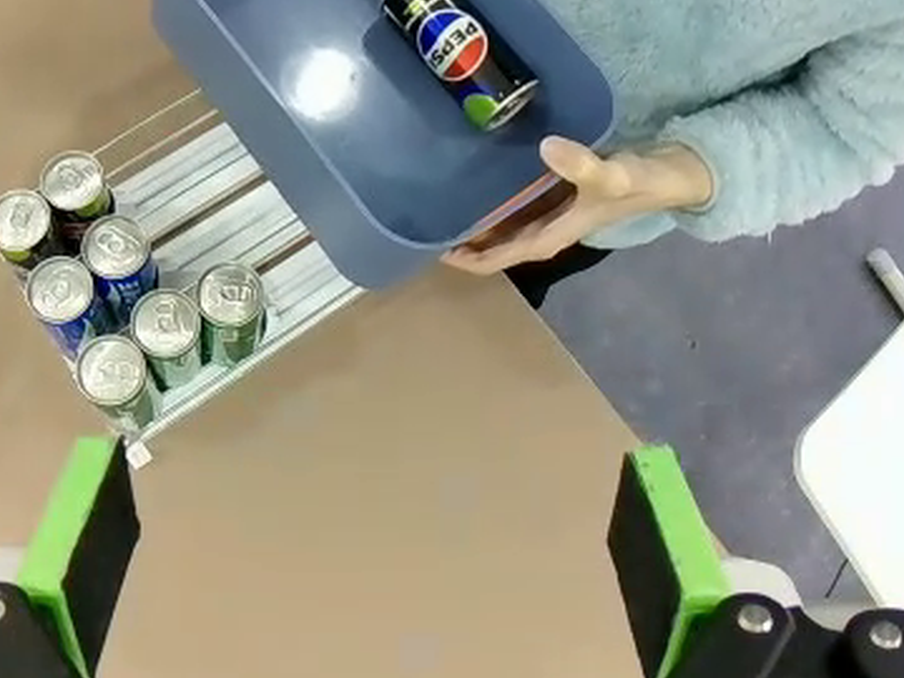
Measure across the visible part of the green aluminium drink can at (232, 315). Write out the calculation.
Real span ≈ 4.6 cm
Endpoints: (202, 315), (264, 315)
Span in pixels = 264 - 202 = 62 px
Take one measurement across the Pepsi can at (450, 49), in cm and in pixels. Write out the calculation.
Real span ≈ 4.6 cm
Endpoints: (430, 67), (482, 23)
Span in pixels = √((482 - 430)² + (67 - 23)²) = 68 px
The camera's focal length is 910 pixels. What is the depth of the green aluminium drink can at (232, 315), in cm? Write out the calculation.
Distance from the camera = focal length × real span / span in pixels = 910 × 4.6 / 62 = 67.5 cm
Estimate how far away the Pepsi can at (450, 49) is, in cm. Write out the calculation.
Distance from the camera = focal length × real span / span in pixels = 910 × 4.6 / 68 = 61.6 cm
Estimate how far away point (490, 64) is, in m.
0.61
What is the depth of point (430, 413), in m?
0.79
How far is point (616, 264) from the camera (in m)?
1.87
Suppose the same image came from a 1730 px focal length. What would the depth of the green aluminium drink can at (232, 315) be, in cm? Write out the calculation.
Distance from the camera = focal length × real span / span in pixels = 1730 × 4.6 / 62 = 128.4 cm
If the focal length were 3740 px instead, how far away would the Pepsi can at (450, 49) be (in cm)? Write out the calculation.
Distance from the camera = focal length × real span / span in pixels = 3740 × 4.6 / 68 = 253.0 cm
